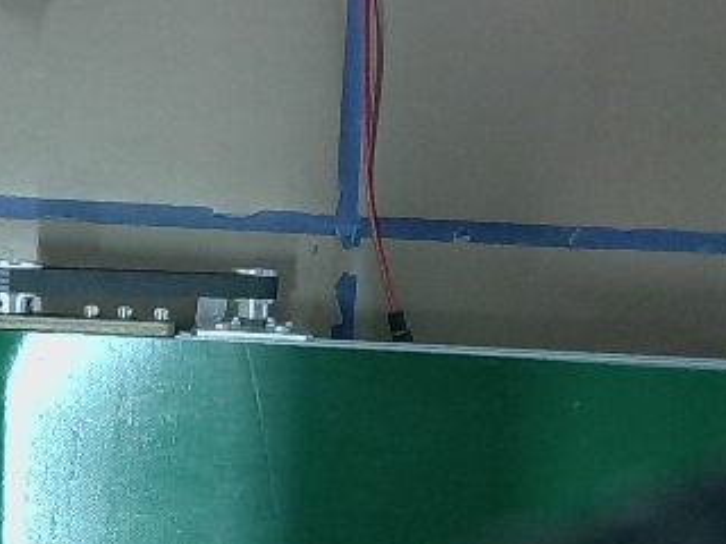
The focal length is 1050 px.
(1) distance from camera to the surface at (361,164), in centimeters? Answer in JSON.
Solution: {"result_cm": 48.8}
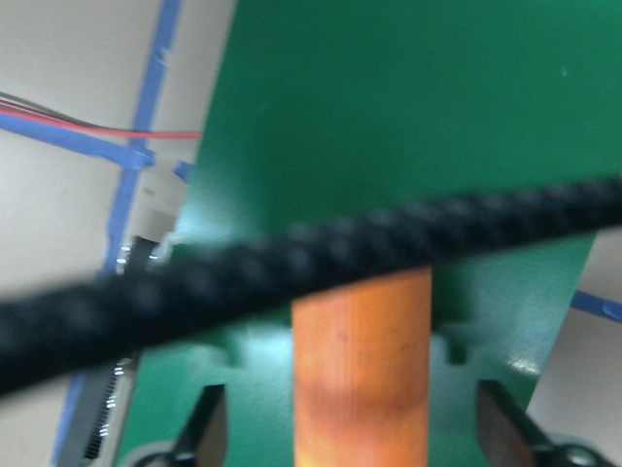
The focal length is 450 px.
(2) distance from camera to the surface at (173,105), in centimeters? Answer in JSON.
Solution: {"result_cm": 23.0}
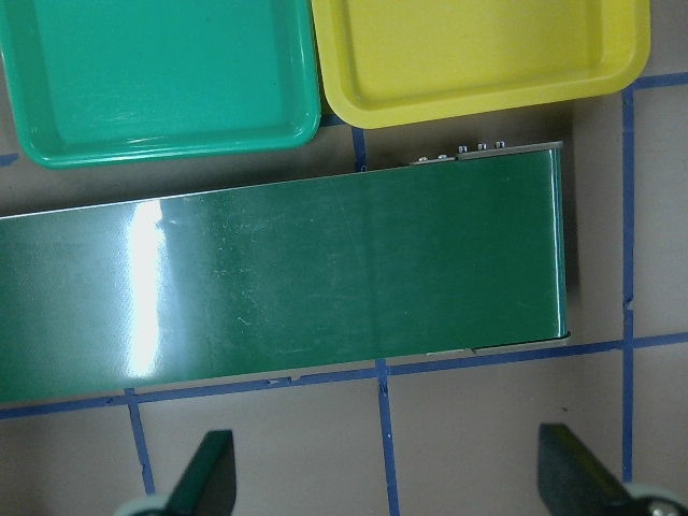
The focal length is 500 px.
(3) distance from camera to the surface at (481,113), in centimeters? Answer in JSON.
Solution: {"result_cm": 43.2}
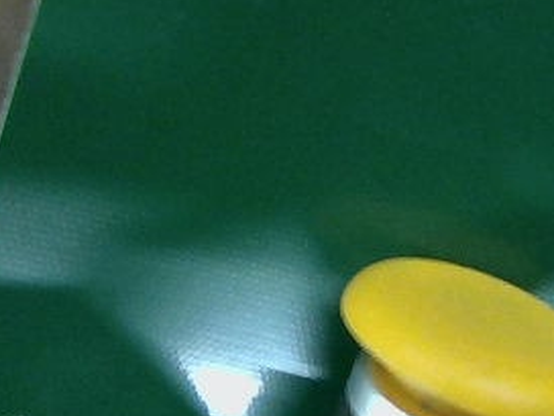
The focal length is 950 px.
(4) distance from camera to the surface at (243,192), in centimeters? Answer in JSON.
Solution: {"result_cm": 13.9}
